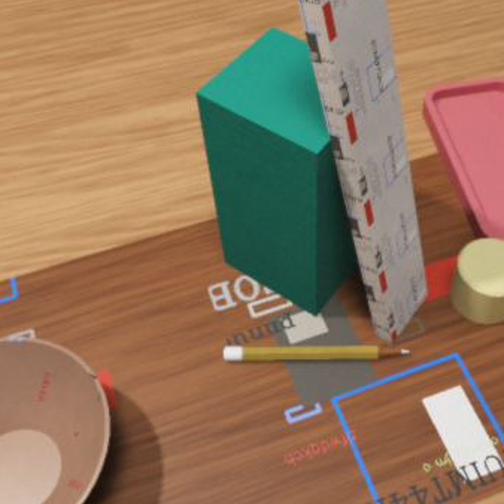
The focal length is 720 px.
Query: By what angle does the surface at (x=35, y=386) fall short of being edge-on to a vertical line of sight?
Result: 40 deg
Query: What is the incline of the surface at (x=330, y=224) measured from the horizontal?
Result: 90 deg
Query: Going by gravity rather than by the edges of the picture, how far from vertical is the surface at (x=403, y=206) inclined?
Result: 14 deg
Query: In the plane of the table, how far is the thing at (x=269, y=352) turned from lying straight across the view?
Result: 2 deg
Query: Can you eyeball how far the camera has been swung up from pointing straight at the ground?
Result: 36 deg
